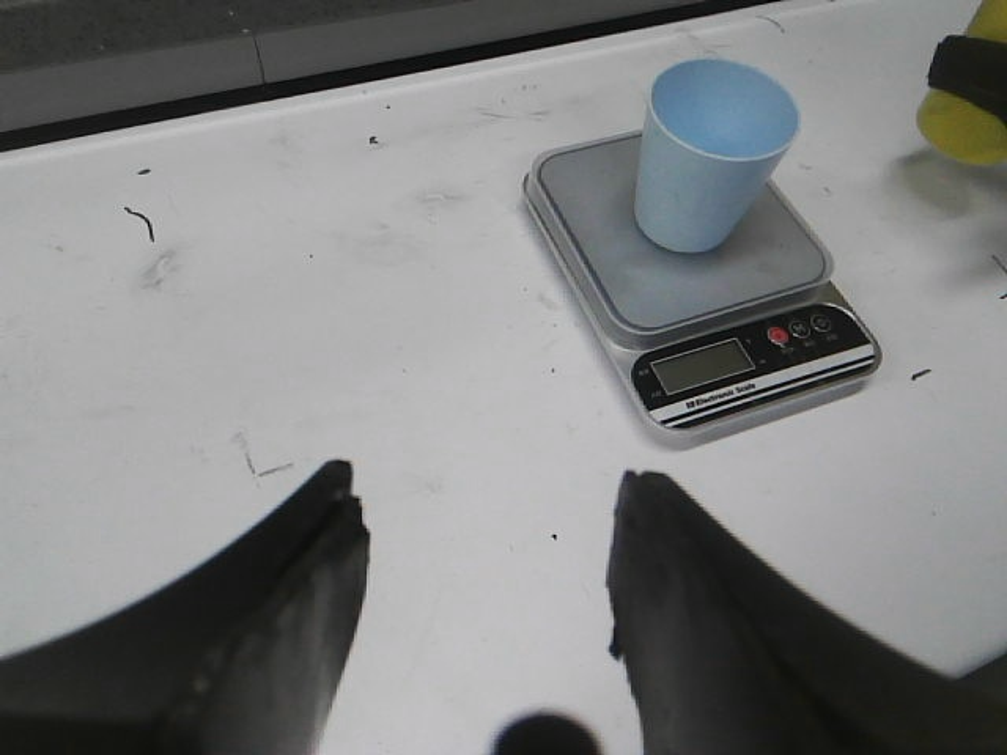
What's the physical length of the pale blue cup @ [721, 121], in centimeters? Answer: Around 9.9 centimeters.
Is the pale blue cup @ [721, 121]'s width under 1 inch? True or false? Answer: False.
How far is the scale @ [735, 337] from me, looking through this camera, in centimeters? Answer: Around 42.8 centimeters.
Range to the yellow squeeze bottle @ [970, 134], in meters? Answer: Around 0.475 meters.
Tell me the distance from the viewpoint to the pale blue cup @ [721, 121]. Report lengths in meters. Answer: Around 0.423 meters.
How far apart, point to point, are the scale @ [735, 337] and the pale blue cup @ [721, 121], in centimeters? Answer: Around 11.8 centimeters.
